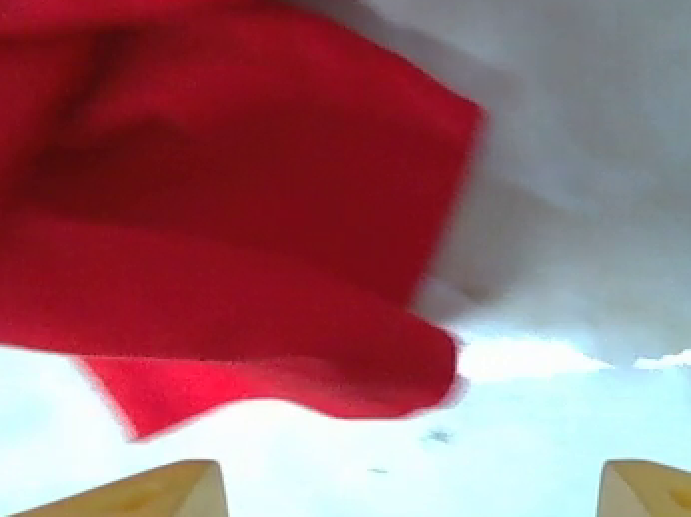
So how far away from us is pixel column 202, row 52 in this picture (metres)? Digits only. 0.135
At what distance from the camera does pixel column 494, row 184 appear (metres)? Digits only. 0.142
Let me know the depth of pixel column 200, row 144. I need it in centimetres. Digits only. 13.6
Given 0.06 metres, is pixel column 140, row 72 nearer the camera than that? no
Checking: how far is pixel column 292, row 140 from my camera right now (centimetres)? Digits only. 14.0
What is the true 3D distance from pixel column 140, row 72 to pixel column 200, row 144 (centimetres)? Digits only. 1.5
